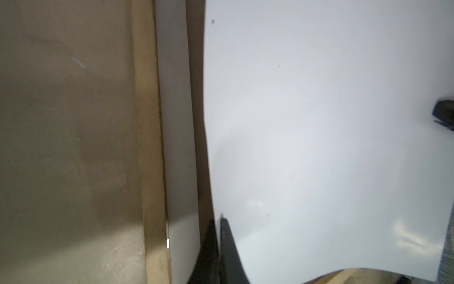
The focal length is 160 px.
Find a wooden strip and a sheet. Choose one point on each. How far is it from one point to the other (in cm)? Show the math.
Wooden strip: at (147, 123), depth ≈ 12.8 cm
Sheet: at (319, 123), depth ≈ 10.5 cm
Offset across the image ≈ 12.4 cm
Depth offset = 12.8 - 10.5 = 2.3 cm
Total distance = sqrt(offset across the image^2 + depth offset^2) = sqrt(12.4^2 + 2.3^2) = 12.6 cm
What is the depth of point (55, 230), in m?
0.103
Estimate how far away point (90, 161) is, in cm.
11.2
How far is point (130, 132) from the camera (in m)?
0.123
